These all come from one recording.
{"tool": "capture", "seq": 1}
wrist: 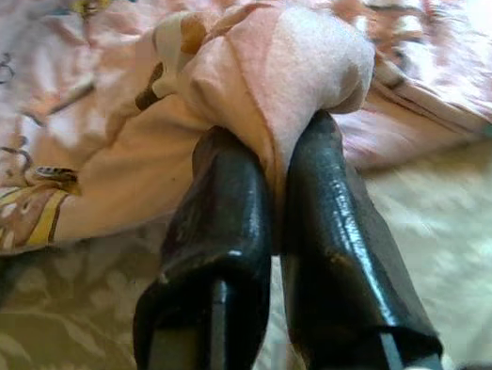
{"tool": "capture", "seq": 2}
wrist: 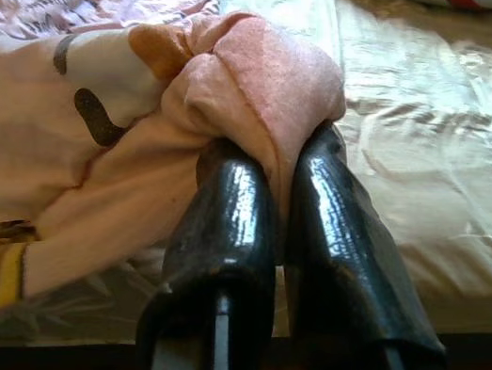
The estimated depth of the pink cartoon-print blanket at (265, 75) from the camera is 2.8 in.
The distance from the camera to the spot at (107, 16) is 21.5 in.
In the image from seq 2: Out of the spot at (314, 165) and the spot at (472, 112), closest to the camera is the spot at (314, 165).
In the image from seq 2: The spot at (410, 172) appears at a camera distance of 20.8 in.
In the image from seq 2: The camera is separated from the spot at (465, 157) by 22.4 in.
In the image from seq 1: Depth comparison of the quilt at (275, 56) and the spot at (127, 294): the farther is the spot at (127, 294).
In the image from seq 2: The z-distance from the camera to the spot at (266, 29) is 3.4 in.
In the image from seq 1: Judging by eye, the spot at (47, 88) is 18.3 in from the camera.
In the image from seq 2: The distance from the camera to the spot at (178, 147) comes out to 3.9 in.
